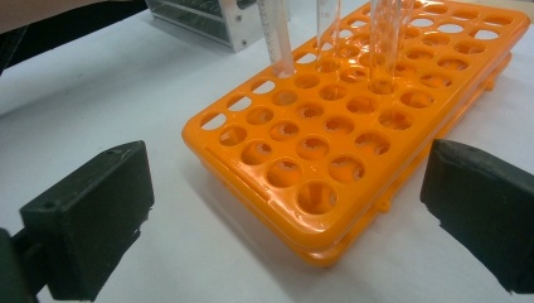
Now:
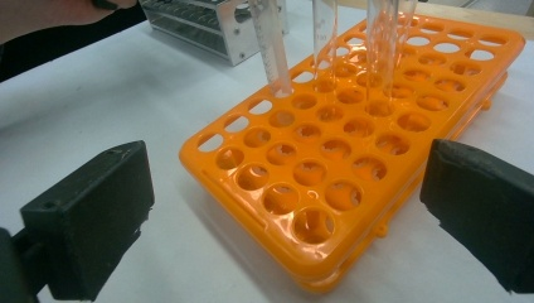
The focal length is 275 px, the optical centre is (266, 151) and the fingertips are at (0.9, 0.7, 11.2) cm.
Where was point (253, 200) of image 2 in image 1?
[256, 174]
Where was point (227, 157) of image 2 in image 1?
[230, 134]
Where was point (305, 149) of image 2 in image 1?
[308, 126]
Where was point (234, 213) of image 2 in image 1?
[237, 188]
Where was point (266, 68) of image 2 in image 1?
[270, 48]
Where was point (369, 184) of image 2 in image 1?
[372, 158]
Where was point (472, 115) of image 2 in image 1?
[475, 95]
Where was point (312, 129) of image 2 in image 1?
[315, 108]
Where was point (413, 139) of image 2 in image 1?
[416, 115]
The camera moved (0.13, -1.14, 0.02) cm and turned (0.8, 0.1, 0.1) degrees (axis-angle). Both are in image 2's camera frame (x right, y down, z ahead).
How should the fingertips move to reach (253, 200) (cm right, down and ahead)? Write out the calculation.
Same point in image 1: (256, 174)
Lens distortion: small
Corrected for the turn = (256, 174) rotated by (-0.8, -0.1, -0.1) degrees = (256, 178)
Parallax in y = 178 − 200 = -22 px
Pixels from centre = 178 − 151 = 27 px
Depth = (focal length × move down − pixels from centre × move ahead) ÷ parallax = (275 × (-1.14) − 27 × 0.02) ÷ (-22) = (-313.5 − 0.54) ÷ (-22) = -314.04 ÷ (-22) = 14.3 cm
Right of the camera = (x − centre x) × depth ÷ focal length = (253 − 266) × 14.3 ÷ 275 = -0.7 cm
Down from the camera = (y − centre y) × depth ÷ focal length = (200 − 151) × 14.3 ÷ 275 = 2.5 cm
Offset = (right, down, depth) − fingertips = (-0.7, 2.5, 14.3) − (0.9, 0.7, 11.2) = (-1.6, 1.8, 3.1) cm
Is that point where the fingertips would close? no
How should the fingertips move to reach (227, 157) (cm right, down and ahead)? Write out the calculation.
Same point in image 1: (230, 134)
Lens distortion: small
Corrected for the turn = (230, 134) rotated by (-0.8, -0.1, -0.1) degrees = (230, 138)
Parallax in y = 138 − 157 = -19 px
Pixels from centre = 138 − 151 = -13 px
Depth = (focal length × move down − pixels from centre × move ahead) ÷ parallax = (275 × (-1.14) − (-13) × 0.02) ÷ (-19) = (-313.5 − (-0.26)) ÷ (-19) = -313.24 ÷ (-19) = 16.5 cm
Right of the camera = (x − centre x) × depth ÷ focal length = (227 − 266) × 16.5 ÷ 275 = -2.3 cm
Down from the camera = (y − centre y) × depth ÷ focal length = (157 − 151) × 16.5 ÷ 275 = 0.4 cm
Offset = (right, down, depth) − fingertips = (-2.3, 0.4, 16.5) − (0.9, 0.7, 11.2) = (-3.2, -0.3, 5.3) cm
Is that point where the fingertips would close? no
